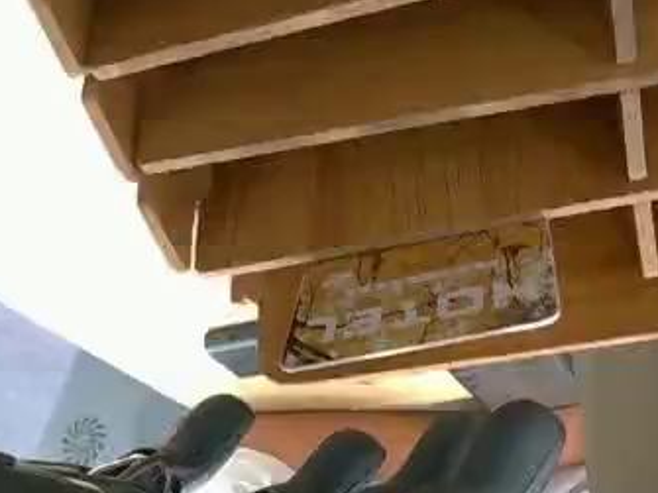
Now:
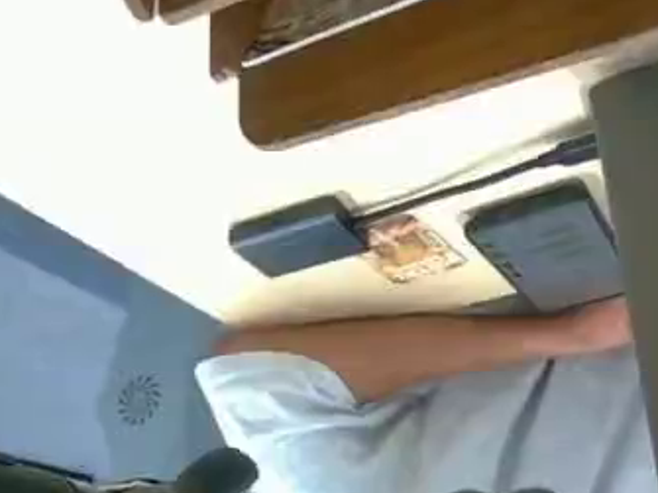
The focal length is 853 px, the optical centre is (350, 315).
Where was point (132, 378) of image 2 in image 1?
[78, 418]
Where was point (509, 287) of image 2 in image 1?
[465, 392]
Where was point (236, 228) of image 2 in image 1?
[212, 333]
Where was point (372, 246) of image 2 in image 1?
hidden
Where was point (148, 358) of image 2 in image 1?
[92, 406]
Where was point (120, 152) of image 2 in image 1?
[106, 266]
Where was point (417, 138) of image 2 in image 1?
hidden
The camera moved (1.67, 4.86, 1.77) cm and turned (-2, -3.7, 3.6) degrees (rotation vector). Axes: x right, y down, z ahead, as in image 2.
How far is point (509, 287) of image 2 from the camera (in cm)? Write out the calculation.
In image 1: (465, 392)
Lens distortion: small
With the camera's turn undone = (465, 392) rotated by (2, 3.7, -3.6) degrees = (525, 354)
Shift in y = 354 - 287 = 67 px
Pixels from centre = 354 - 315 = 39 px
Depth = (focal length × move down - pixels from centre × move ahead) / shift = (853 × 4.86 - 39 × 1.77) / 67 = (4145.58 - 69.03) / 67 = 4076.55 / 67 = 60.8 cm
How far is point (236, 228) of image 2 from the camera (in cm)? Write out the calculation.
In image 1: (212, 333)
Lens distortion: small
With the camera's turn undone = (212, 333) rotated by (2, 3.7, -3.6) degrees = (268, 310)
Shift in y = 310 - 228 = 82 px
Pixels from centre = 310 - 315 = -5 px
Depth = (focal length × move down - pixels from centre × move ahead) / shift = (853 × 4.86 - (-5) × 1.77) / 82 = (4145.58 - (-8.85)) / 82 = 4154.43 / 82 = 50.7 cm
